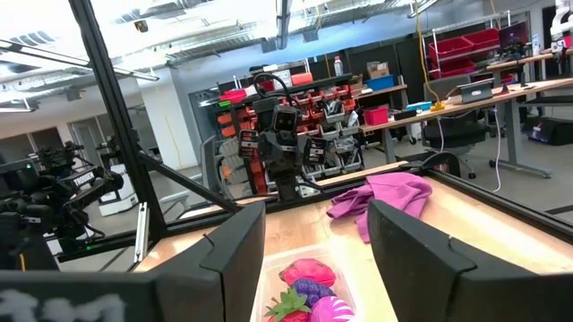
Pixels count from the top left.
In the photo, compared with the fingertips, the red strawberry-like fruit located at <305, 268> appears lower.
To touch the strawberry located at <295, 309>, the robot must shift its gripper 0.2 centimetres left, 20.9 centimetres down and 14.5 centimetres forward.
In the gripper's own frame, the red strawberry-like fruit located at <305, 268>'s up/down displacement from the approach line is 22.0 centimetres down.
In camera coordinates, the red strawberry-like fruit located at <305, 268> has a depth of 39.5 centimetres.
